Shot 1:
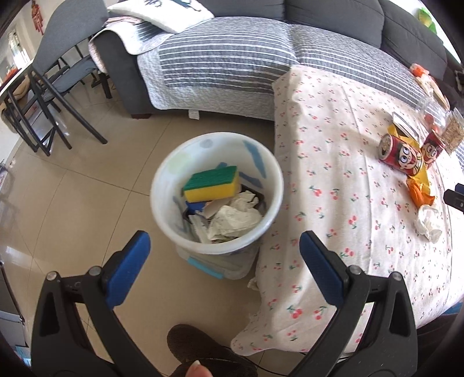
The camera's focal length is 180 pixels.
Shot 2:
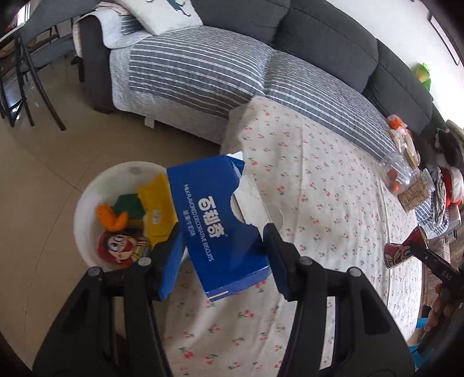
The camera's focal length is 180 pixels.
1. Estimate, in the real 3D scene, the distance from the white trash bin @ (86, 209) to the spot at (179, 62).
About 45.0 cm.
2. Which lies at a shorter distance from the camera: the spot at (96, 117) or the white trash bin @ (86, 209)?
The white trash bin @ (86, 209).
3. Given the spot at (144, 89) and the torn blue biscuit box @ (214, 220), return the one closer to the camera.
The torn blue biscuit box @ (214, 220).
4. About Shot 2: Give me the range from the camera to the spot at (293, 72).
About 49.4 cm.
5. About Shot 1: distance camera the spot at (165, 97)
About 62.5 cm.
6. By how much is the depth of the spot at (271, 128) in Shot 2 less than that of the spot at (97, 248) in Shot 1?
14.4 cm.
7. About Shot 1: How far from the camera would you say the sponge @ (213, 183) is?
About 28.7 cm.
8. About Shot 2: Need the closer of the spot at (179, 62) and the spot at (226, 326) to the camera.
The spot at (226, 326).
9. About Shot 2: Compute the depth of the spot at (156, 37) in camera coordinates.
About 42.1 cm.
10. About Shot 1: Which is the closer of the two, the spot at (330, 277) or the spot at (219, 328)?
The spot at (330, 277).
